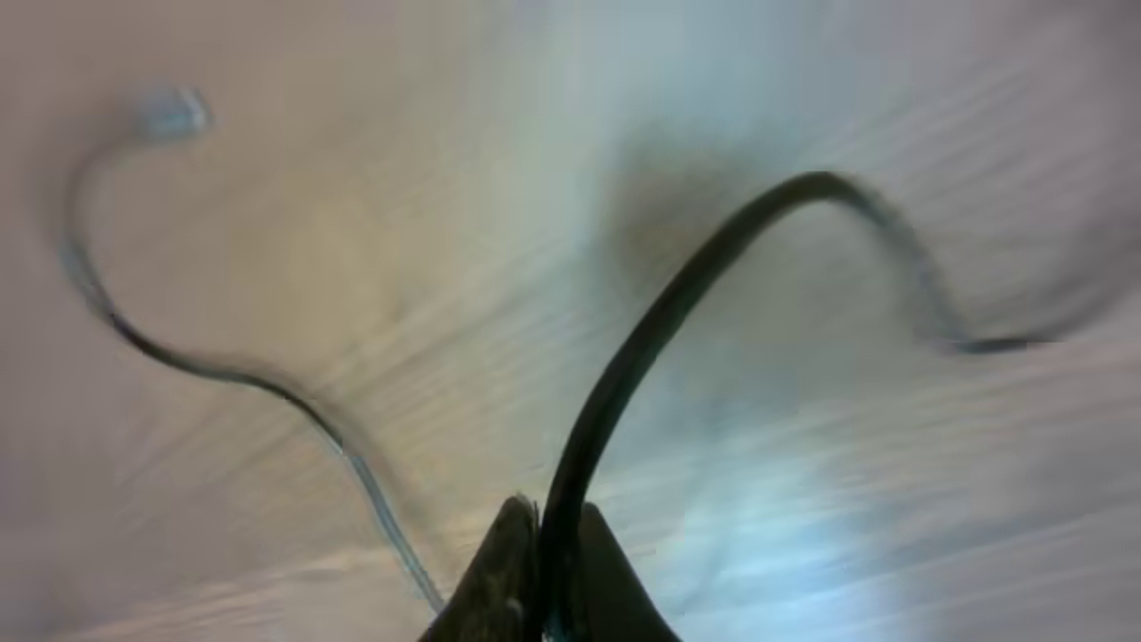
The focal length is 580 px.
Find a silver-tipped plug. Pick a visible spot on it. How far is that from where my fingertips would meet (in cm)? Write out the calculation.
Where the fingertips would meet: pixel (564, 531), depth: about 9.5 cm
Silver-tipped plug: pixel (172, 107), depth: about 29.4 cm
Ahead = object depth - fingertip depth = 29.4 - 9.5 = 19.9 cm
Right of the fingertips: about -20.2 cm
Down from the fingertips: about -14.3 cm
Straight-line distance = sqrt(ahead^2 + right^2 + down^2) = sqrt(19.9^2 + (-20.2)^2 + (-14.3)^2) = 31.8 cm
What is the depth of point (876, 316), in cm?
25.0
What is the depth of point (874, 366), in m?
0.255
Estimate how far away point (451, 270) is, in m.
0.283
